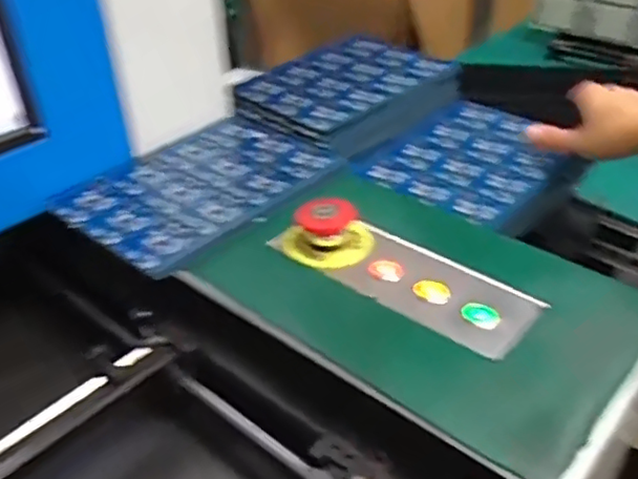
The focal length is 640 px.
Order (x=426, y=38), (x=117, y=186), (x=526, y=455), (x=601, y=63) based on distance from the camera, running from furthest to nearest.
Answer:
(x=426, y=38) > (x=601, y=63) > (x=117, y=186) > (x=526, y=455)

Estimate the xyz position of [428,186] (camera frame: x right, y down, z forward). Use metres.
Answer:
(0.090, -0.043, 0.529)

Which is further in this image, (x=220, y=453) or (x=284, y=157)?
(x=284, y=157)

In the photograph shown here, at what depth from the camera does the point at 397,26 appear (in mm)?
1295

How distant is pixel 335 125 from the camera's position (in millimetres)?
565

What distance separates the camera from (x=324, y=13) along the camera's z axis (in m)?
1.375

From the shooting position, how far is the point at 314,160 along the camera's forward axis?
524mm

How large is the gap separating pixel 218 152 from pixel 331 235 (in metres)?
0.150

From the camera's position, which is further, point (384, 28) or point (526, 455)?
point (384, 28)

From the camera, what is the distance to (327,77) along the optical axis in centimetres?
64.3

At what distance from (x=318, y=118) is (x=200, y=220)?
0.561 feet

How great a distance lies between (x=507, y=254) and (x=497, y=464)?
0.165 m

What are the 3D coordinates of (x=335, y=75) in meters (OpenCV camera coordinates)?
(0.016, -0.164, 0.642)

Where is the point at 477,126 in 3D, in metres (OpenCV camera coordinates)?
(0.150, -0.106, 0.607)

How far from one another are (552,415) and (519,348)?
4.5cm

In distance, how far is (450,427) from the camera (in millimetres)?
322

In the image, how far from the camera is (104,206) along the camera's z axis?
475mm

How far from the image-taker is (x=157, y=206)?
1.541 ft

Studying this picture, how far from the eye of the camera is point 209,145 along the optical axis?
0.551 m

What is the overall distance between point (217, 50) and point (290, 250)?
0.748ft

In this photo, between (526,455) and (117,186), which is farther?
(117,186)

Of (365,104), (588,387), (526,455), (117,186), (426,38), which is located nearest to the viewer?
(526,455)

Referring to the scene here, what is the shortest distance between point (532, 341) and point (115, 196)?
0.312 metres
